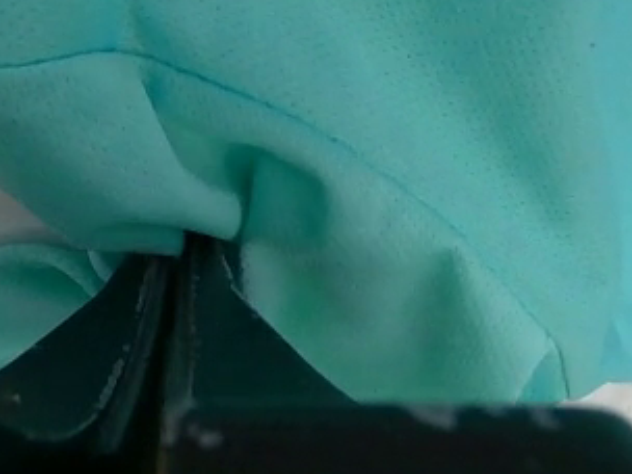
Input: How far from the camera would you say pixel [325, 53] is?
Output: 4.9 inches
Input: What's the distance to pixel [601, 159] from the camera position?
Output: 6.0 inches
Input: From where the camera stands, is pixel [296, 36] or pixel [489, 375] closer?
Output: pixel [296, 36]
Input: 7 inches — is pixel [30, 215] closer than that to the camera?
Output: yes
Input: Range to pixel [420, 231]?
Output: 5.6 inches
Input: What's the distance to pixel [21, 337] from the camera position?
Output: 5.7 inches
